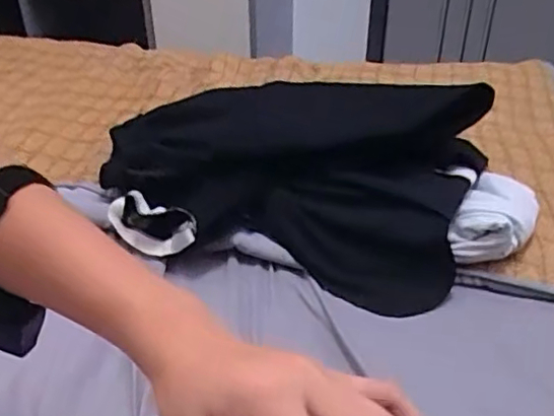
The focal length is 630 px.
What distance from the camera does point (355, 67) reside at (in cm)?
113.1

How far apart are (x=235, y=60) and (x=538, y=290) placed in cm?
70.6

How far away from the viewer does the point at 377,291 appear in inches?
25.85

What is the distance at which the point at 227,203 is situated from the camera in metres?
0.709

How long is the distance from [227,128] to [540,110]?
53.9 cm

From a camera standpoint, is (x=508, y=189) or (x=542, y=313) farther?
(x=508, y=189)

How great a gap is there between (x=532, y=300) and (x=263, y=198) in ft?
0.997

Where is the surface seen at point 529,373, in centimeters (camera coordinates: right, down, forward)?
(23.7, 15.5, 57.4)

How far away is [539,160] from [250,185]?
43.9 centimetres

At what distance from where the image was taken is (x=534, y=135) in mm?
940

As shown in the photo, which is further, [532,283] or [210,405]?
[532,283]

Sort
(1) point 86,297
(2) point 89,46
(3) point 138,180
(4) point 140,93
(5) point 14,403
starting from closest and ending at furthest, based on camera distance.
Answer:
(1) point 86,297 → (5) point 14,403 → (3) point 138,180 → (4) point 140,93 → (2) point 89,46

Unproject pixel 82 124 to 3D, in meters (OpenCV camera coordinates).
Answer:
(-0.290, -0.124, 0.950)

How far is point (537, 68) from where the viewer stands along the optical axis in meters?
1.128

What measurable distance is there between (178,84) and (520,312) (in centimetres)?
69.1

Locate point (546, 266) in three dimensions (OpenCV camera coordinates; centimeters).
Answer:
(29.6, 6.4, 68.2)

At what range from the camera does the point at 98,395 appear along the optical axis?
551mm

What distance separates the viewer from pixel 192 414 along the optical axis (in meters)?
0.283

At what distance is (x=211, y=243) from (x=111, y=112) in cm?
42.0

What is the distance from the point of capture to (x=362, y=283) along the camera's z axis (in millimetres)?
663

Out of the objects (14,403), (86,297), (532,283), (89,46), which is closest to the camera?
(86,297)

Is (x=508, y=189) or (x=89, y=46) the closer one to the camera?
(x=508, y=189)

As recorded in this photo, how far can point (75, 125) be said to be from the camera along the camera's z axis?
3.123ft
